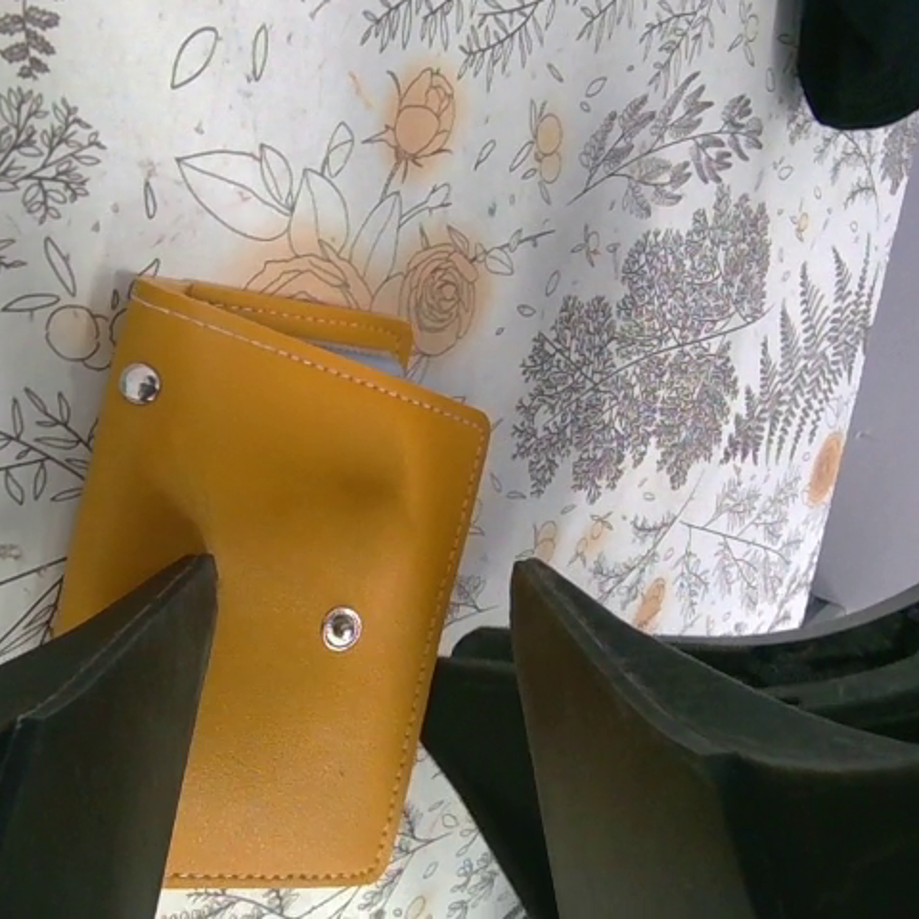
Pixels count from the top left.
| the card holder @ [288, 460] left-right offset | 13 millimeters left. |
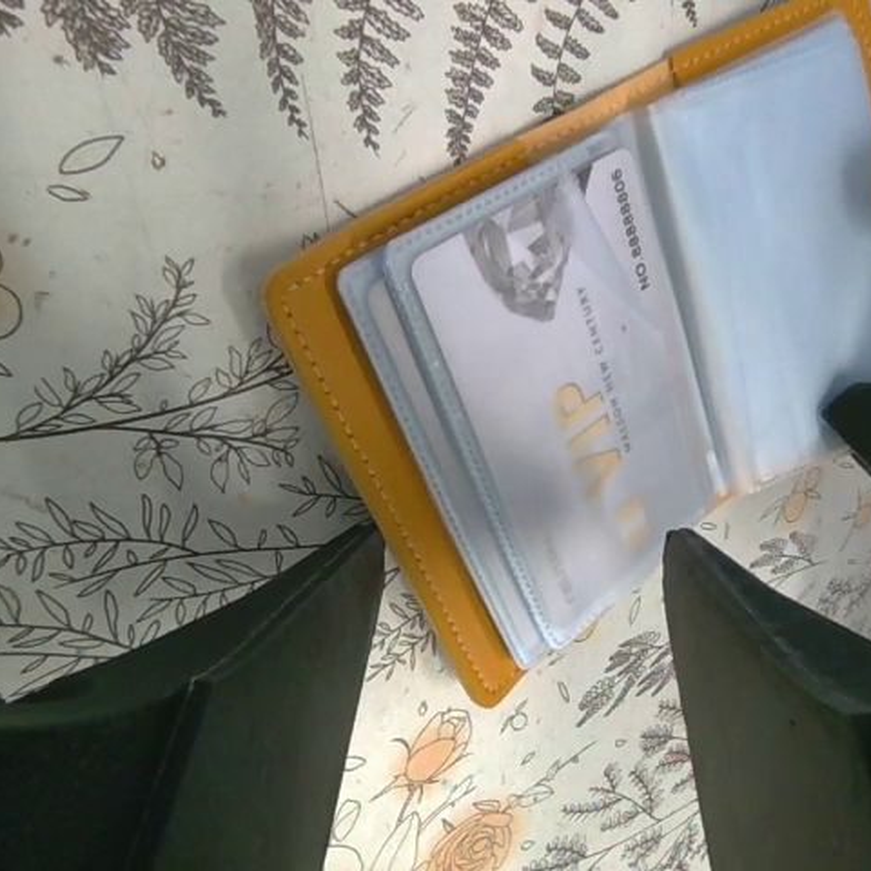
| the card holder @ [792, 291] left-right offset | 62 millimeters right. |
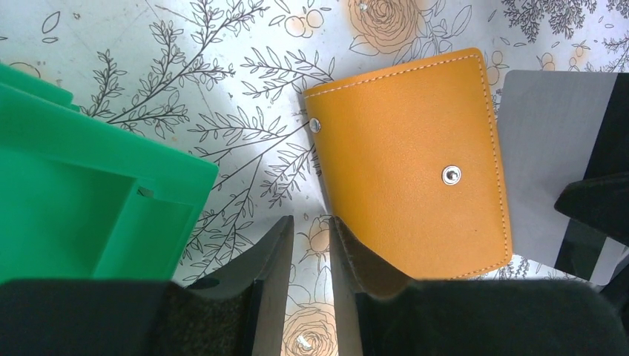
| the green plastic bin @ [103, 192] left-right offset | 82 millimeters left. |
